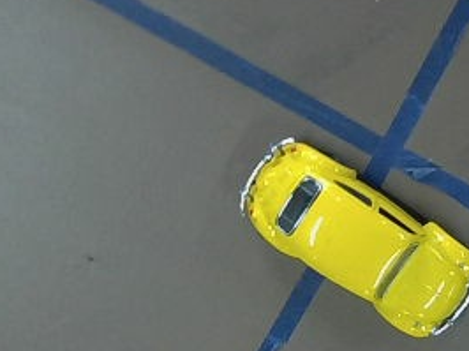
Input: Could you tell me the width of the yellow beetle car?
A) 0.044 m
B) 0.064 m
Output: A) 0.044 m
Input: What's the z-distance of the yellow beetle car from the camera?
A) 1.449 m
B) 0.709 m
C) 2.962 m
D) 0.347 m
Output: D) 0.347 m
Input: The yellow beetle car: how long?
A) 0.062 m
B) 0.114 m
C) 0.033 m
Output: B) 0.114 m
